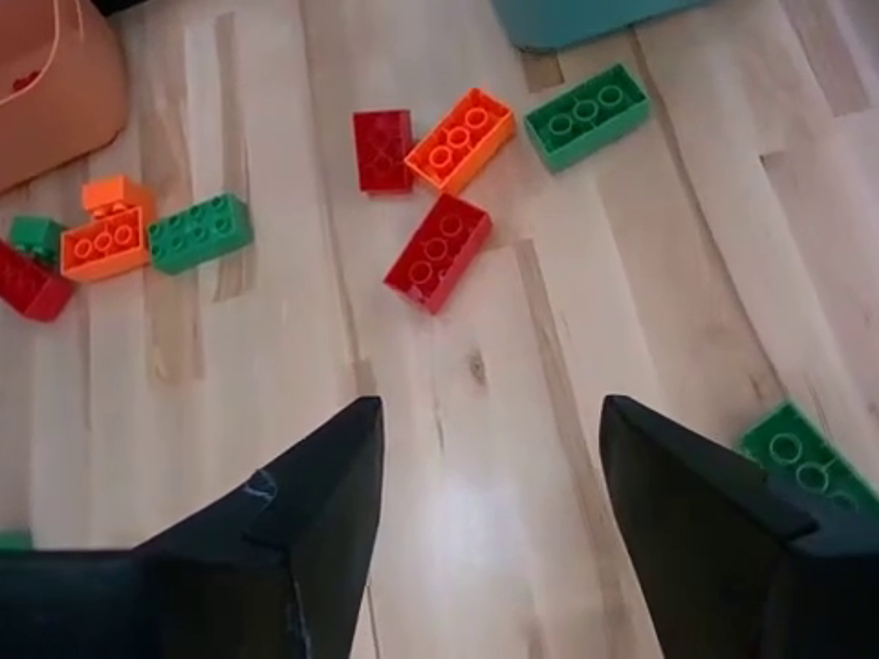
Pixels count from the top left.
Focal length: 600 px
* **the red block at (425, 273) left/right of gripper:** Left.
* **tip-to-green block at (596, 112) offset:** 72 mm right, 50 mm up and 262 mm forward.
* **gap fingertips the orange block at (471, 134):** 282 mm.
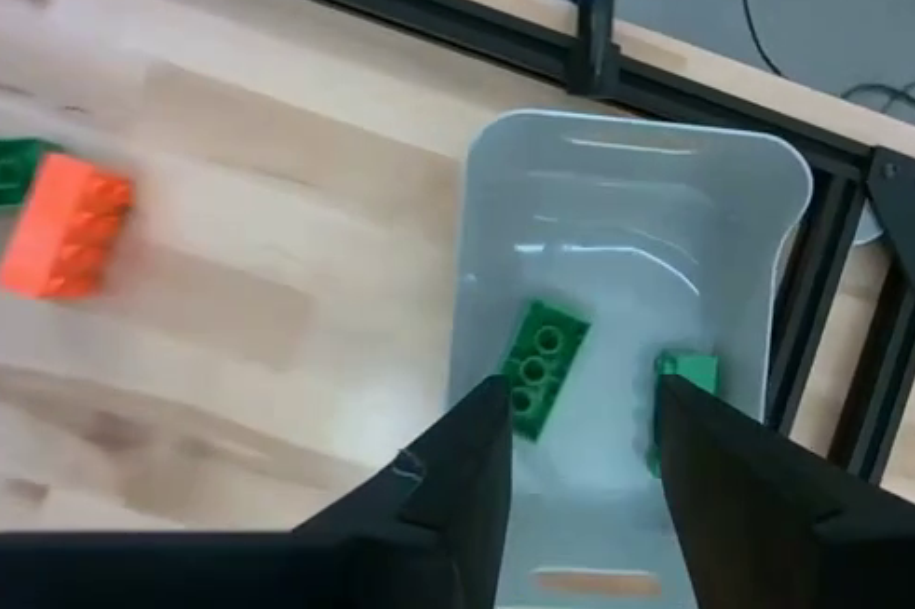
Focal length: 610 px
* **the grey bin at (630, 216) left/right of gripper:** Right.
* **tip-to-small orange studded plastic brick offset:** 217 mm left, 5 mm up and 173 mm forward.
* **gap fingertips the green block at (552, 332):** 178 mm.
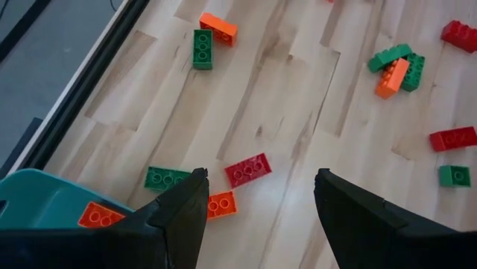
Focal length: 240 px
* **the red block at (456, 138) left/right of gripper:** Right.
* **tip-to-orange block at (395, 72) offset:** 248 mm right, 21 mm up and 318 mm forward.
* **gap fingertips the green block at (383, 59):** 406 mm.
